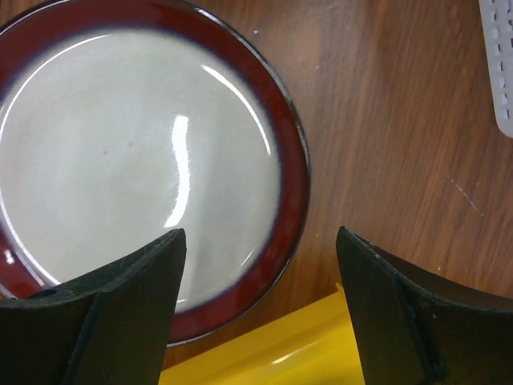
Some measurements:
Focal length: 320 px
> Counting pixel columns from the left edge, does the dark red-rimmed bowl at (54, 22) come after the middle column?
No
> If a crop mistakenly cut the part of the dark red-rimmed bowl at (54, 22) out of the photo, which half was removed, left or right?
Left
